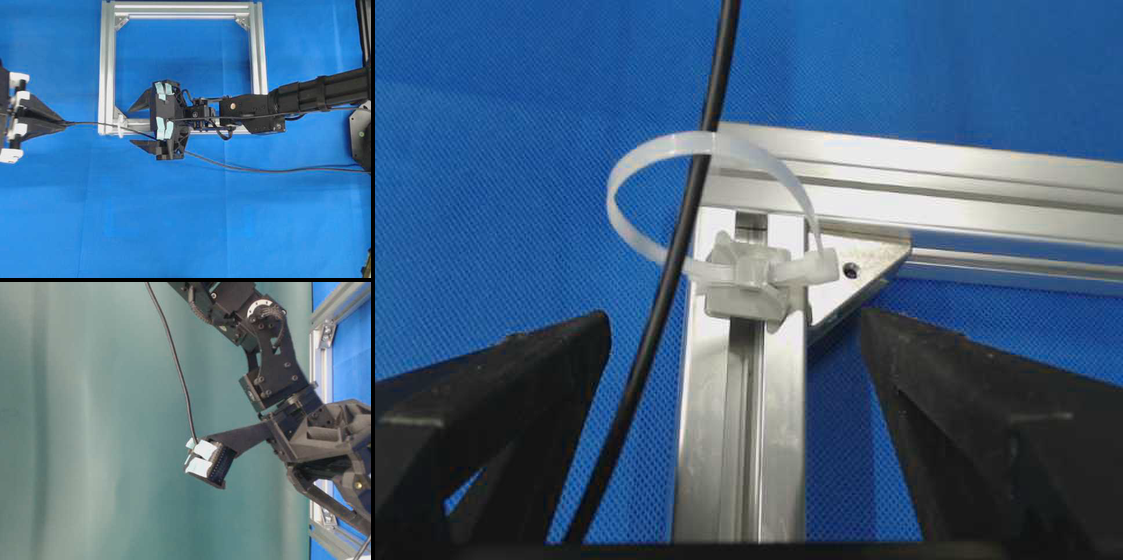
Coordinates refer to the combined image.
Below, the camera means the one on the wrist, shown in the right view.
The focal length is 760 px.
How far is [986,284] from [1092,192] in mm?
40

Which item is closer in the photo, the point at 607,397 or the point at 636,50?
the point at 607,397

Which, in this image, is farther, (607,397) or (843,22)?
(843,22)

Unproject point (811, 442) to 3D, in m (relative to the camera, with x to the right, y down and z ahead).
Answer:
(0.018, 0.041, 0.203)

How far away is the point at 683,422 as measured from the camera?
0.175 metres

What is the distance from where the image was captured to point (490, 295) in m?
0.211

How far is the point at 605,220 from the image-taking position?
227 mm

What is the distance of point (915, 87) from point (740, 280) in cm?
12.6

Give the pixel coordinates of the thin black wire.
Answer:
[681, 223]

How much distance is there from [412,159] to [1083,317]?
20.9 cm

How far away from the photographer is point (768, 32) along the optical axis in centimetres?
27.1

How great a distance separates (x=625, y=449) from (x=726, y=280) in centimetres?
5.3

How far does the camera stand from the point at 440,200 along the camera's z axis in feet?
0.731

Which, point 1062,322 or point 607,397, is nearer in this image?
point 607,397

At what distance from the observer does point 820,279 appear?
0.184 metres

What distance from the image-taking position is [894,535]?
0.195 metres

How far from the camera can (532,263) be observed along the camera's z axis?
217 mm

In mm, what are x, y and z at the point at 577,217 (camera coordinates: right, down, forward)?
(-49, -22, 226)
